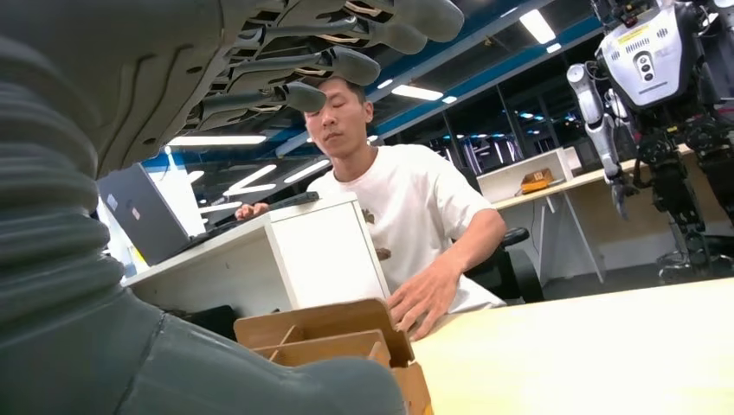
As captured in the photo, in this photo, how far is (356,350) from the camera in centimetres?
25.2
